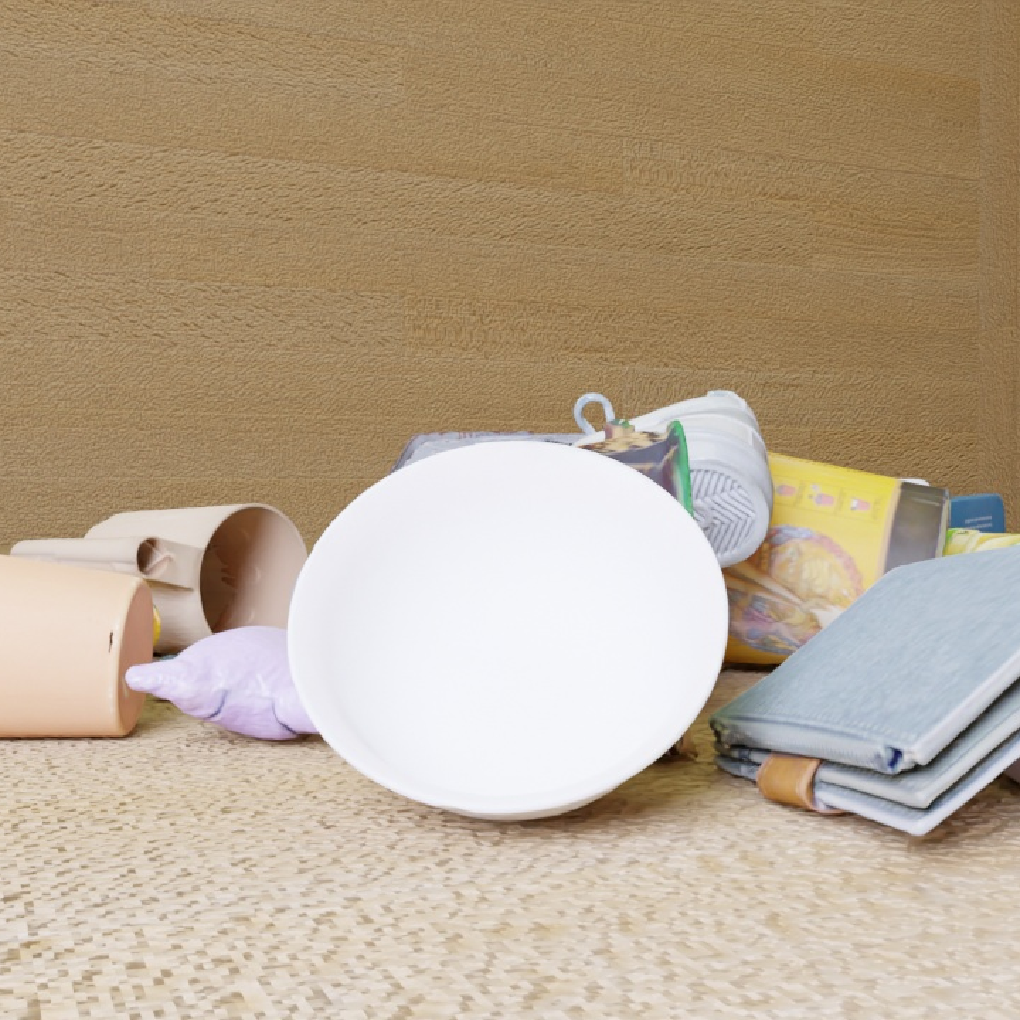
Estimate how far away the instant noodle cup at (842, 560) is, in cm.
64.1
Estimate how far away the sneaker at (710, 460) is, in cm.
60.4
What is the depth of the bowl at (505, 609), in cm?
37.3
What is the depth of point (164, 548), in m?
0.649
